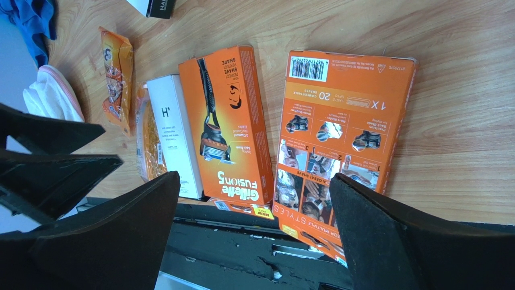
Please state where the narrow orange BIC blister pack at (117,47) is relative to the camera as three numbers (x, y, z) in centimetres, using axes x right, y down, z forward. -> -20.5, -14.4, 38.5
